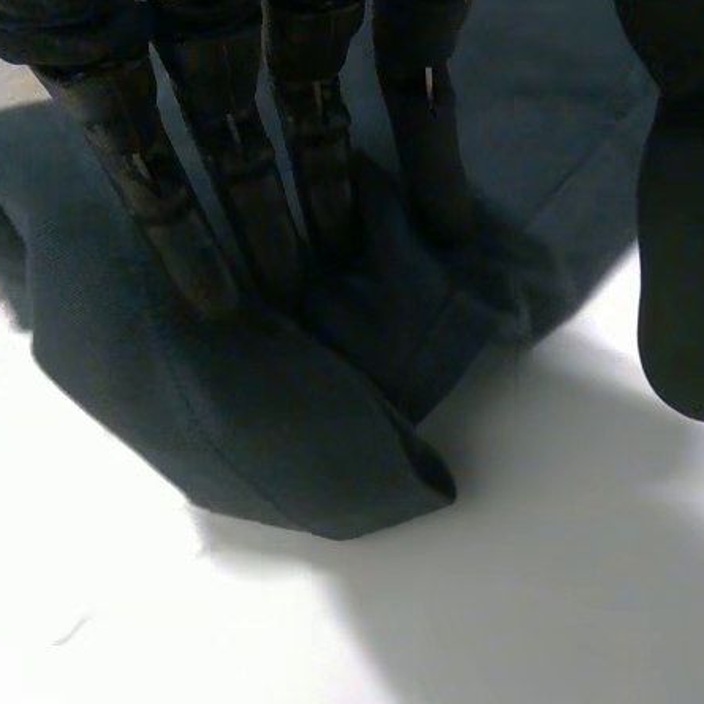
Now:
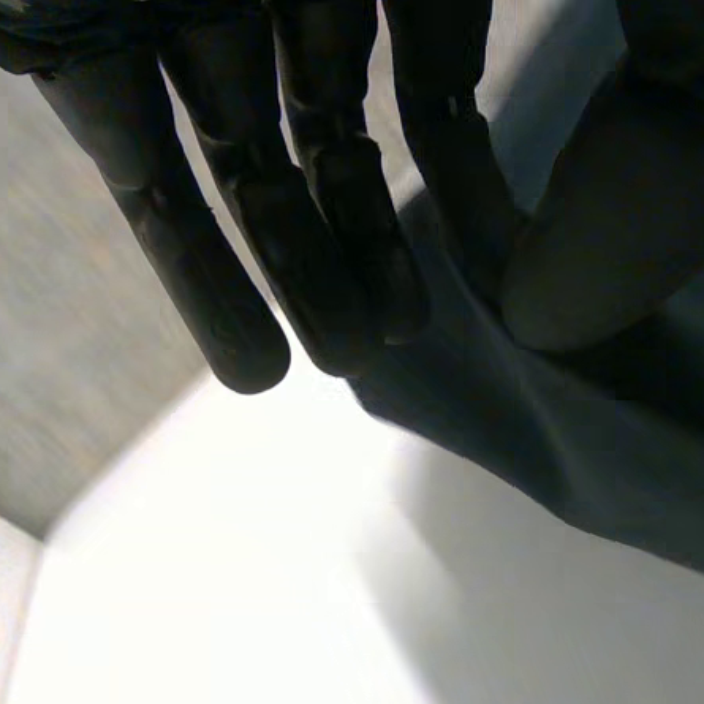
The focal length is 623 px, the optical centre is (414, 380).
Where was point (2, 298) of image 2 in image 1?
out of view
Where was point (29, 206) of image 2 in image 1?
out of view
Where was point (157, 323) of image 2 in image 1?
out of view
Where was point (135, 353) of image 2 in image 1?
out of view
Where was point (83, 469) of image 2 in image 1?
out of view
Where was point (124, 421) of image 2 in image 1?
out of view
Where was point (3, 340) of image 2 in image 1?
out of view
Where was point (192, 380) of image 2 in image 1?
out of view
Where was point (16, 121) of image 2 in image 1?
out of view
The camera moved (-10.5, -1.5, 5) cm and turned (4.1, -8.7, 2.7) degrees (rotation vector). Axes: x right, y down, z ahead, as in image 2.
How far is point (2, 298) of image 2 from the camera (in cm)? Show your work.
Match in image 1: out of view, so can't triangulate
Depth by eye ≈ 56.7 cm
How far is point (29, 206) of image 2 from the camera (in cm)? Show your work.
Match in image 1: out of view, so can't triangulate
Depth by eye ≈ 55.6 cm
